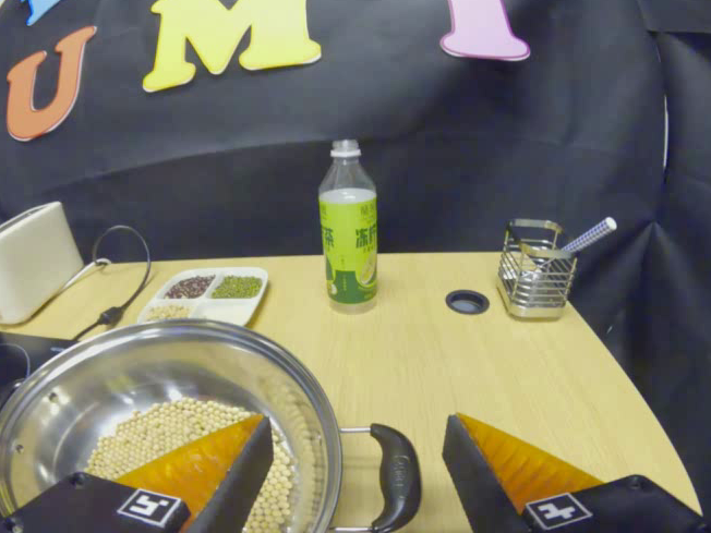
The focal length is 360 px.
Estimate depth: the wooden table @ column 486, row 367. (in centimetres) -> 30.5 cm
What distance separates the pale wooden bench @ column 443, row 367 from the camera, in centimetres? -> 31.1 cm
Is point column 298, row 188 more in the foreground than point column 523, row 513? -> nope
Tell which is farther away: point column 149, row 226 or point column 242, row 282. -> point column 149, row 226
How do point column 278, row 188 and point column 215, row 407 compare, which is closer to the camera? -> point column 215, row 407
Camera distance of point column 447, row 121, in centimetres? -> 56.2 cm
